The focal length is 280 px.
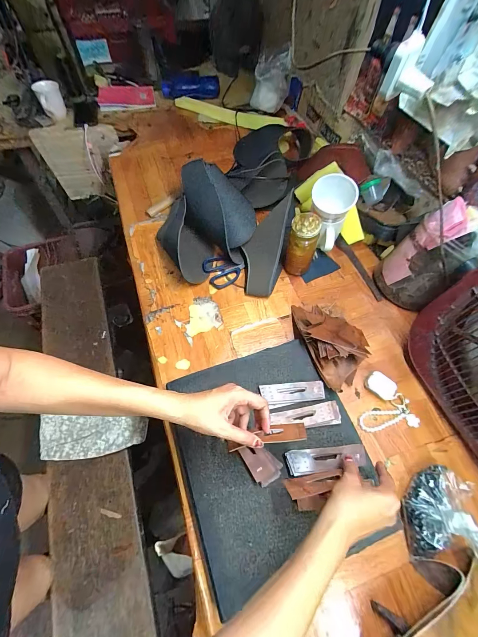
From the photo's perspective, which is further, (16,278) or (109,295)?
(16,278)

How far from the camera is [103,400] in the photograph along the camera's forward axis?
35.5 cm

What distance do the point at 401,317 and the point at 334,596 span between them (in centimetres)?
50.2

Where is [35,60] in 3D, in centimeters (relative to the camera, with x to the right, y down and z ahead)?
(-78.5, -99.3, 108.3)

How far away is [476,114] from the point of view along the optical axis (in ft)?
1.620

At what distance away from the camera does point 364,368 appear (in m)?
0.572

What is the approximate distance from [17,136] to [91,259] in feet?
1.551

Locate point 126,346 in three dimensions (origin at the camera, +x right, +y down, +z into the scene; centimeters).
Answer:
(-47.0, 11.8, 117.3)

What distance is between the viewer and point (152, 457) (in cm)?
110.5

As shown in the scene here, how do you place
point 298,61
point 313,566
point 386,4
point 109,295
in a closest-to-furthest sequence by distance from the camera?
point 313,566
point 386,4
point 298,61
point 109,295

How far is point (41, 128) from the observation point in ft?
3.210

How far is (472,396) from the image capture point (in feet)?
1.457

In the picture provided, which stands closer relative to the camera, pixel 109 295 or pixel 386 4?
pixel 386 4

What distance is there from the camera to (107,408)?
0.364m

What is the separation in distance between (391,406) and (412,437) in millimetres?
60

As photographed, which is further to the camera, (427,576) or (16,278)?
(16,278)

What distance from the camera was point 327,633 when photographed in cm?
38.4

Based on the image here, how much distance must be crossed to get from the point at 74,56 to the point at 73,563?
5.391 ft

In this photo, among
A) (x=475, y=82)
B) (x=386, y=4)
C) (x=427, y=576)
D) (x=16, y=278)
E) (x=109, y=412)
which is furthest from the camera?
(x=16, y=278)

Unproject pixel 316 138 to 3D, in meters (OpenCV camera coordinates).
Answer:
(0.247, -0.572, 0.892)

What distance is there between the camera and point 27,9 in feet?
3.222

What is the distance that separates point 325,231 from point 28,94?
4.286 feet

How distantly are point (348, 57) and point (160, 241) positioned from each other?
703 millimetres
